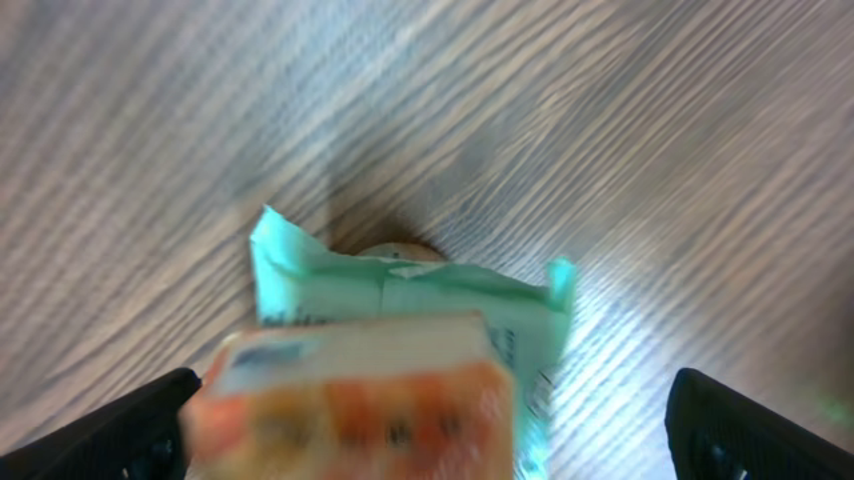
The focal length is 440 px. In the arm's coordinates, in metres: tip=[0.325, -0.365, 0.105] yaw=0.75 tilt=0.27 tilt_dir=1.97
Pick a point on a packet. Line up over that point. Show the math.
Packet: at (402, 352)
Going straight down, the gripper lands at: (424, 394)
Error right in the image ≈ -0.005 m
Error up in the image ≈ 0.015 m
Image right, in the arm's axes = (cos(yaw), sin(yaw)) = (cos(0.75), sin(0.75)) = (0.732, 0.682)
Image up, in the arm's axes = (-sin(yaw), cos(yaw)) = (-0.682, 0.732)
Move = error right × image right + error up × image up = -0.005 × (0.732, 0.682) + 0.015 × (-0.682, 0.732) = (-0.014, 0.008) m
Goal = tip + move = (0.325, -0.365) + (-0.014, 0.008) = (0.311, -0.357) m
Distance to move = √((-0.014)² + 0.008²) = 0.016 m
Lined up already (within 0.02 m)? 0.016 < 0.02, so yes
